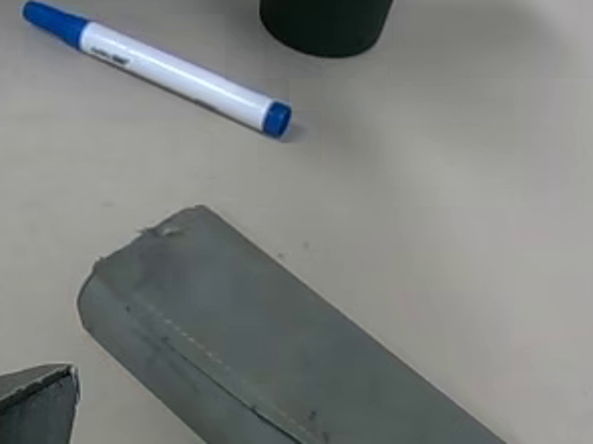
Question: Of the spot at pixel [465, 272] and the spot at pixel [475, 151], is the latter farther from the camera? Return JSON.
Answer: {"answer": true}

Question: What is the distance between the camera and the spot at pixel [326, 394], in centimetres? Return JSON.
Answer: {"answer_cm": 22}

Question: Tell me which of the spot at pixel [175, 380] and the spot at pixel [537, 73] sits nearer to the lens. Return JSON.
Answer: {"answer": "spot at pixel [175, 380]"}

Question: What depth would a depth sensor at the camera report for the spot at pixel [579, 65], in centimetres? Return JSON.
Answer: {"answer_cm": 39}

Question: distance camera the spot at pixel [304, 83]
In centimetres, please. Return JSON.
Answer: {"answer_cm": 34}

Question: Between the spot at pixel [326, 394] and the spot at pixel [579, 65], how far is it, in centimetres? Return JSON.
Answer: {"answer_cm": 24}

